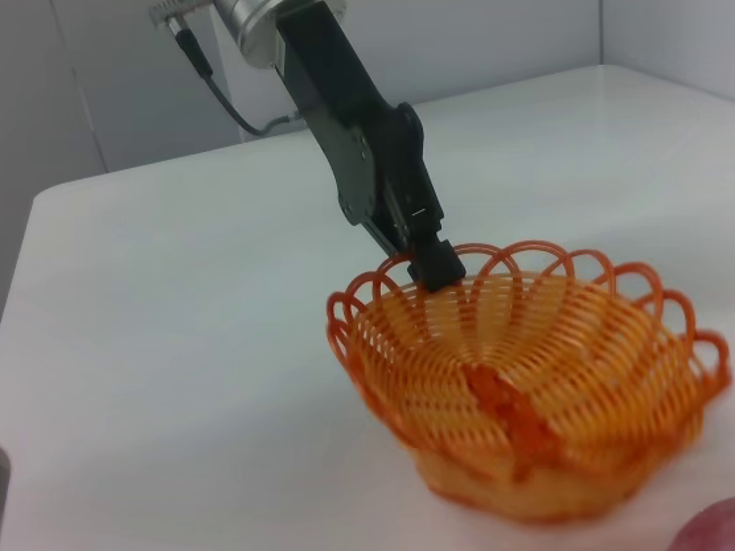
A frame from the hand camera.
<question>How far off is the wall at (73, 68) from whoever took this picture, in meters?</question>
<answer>1.058 meters.</answer>
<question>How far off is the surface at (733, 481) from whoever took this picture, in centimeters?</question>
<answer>29.3 centimeters.</answer>
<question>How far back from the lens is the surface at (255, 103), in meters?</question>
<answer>0.811 meters.</answer>
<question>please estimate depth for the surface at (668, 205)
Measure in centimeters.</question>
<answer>51.6 centimeters.</answer>
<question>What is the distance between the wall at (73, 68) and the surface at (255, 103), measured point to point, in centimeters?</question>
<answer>37.9 centimeters.</answer>
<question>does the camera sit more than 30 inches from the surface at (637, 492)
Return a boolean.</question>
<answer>False</answer>
